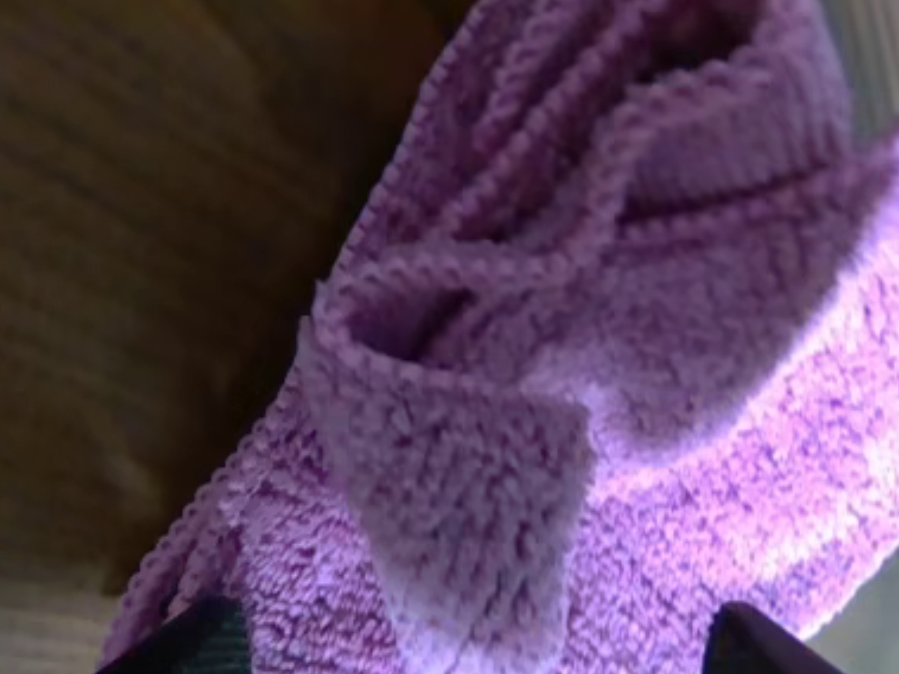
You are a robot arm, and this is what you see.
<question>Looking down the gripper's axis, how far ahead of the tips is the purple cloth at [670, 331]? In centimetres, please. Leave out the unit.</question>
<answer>1.7</answer>
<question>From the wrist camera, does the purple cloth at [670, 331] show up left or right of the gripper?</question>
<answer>right</answer>
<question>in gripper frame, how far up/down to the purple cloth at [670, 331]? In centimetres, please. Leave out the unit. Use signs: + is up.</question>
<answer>3.4</answer>
